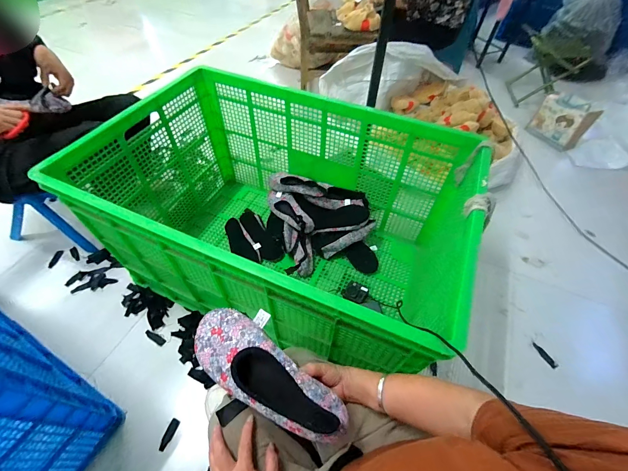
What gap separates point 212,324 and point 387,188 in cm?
87.4

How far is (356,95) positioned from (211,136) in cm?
101.5

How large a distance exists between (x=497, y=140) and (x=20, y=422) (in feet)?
7.21

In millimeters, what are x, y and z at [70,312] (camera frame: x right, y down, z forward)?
(-860, 272, 1049)

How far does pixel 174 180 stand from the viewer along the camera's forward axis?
116.9cm

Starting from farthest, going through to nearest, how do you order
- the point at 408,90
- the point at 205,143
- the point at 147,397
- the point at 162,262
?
1. the point at 408,90
2. the point at 205,143
3. the point at 147,397
4. the point at 162,262

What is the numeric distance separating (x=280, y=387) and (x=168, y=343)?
74.7cm

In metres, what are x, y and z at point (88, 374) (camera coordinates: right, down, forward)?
(-0.695, 0.428, 0.915)

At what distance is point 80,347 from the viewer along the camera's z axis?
37.75 inches

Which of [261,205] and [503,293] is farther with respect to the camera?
[261,205]

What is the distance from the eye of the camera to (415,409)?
17.38 inches

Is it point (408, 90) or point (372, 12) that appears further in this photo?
point (408, 90)

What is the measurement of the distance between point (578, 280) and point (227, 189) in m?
1.58

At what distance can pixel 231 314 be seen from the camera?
1.541 ft

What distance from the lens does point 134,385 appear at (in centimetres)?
92.3

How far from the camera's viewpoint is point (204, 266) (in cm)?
67.1

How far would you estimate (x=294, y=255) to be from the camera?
3.898ft

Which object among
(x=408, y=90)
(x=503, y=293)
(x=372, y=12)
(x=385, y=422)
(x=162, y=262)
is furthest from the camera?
(x=408, y=90)

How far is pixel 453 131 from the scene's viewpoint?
35.58 inches

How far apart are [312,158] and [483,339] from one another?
2.964ft

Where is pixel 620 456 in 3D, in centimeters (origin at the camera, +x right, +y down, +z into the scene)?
(19.6, 14.2, 19.1)

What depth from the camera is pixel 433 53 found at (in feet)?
6.16

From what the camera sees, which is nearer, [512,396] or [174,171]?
[512,396]
